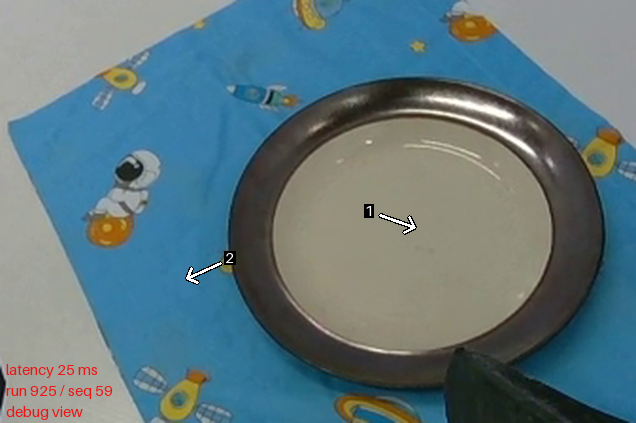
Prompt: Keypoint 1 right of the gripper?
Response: yes

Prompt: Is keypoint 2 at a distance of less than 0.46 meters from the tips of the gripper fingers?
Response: yes

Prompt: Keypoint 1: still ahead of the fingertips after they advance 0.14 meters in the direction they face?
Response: yes

